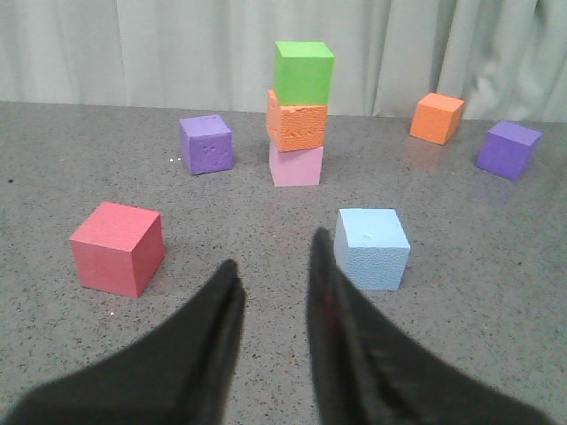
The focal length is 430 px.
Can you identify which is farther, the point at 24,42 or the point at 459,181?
the point at 24,42

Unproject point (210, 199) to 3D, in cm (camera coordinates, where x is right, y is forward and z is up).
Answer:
(-9.5, 55.9, -0.9)

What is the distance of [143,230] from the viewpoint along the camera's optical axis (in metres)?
0.41

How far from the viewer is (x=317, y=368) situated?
0.10 meters

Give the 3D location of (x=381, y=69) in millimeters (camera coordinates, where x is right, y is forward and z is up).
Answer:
(167, 751, 213)

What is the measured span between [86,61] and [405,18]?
1.737ft

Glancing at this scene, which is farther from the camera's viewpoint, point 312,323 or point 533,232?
point 533,232

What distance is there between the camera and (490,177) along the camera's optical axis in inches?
25.52

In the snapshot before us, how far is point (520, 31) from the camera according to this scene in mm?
732

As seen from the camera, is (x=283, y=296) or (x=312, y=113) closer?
(x=283, y=296)

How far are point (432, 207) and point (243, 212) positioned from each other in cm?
24.9

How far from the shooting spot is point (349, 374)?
8.1 centimetres

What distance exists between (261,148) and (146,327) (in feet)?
1.17

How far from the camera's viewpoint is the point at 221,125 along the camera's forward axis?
602 mm

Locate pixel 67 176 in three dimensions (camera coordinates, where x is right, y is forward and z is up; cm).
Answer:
(-28.9, 58.4, 2.2)

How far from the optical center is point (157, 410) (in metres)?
0.06

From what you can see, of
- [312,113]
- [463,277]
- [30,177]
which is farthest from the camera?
[30,177]

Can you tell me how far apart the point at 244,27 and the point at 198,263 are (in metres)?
0.43

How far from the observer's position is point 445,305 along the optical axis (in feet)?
1.43

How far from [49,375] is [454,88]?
735 mm

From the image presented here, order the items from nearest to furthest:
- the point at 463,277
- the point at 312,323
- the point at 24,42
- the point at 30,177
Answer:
1. the point at 312,323
2. the point at 463,277
3. the point at 30,177
4. the point at 24,42

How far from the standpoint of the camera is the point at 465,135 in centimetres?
76.4

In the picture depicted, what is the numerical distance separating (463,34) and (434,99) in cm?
11.6
